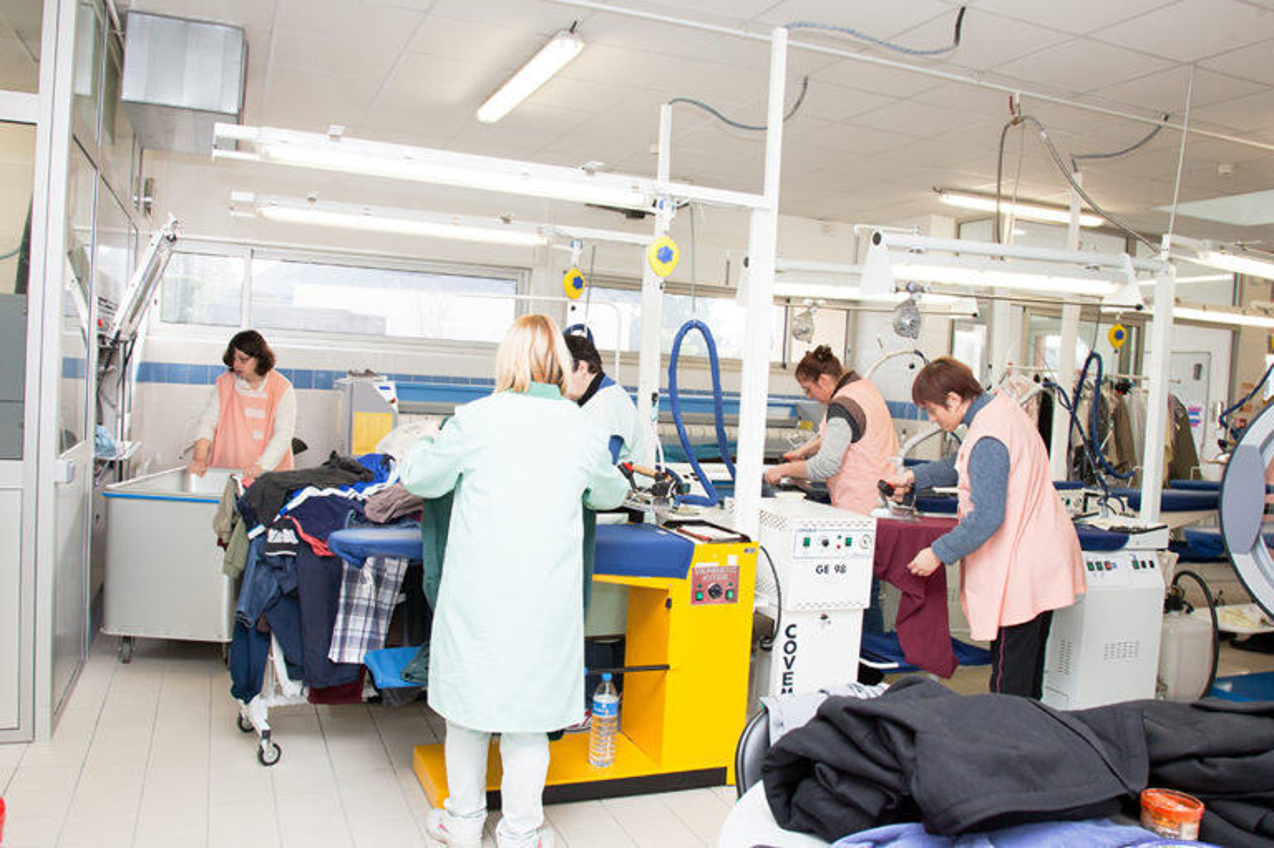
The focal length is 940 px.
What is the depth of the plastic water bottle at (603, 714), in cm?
307.6
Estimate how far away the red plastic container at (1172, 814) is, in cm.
109.2
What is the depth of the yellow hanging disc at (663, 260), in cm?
330.1
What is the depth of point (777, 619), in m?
3.229
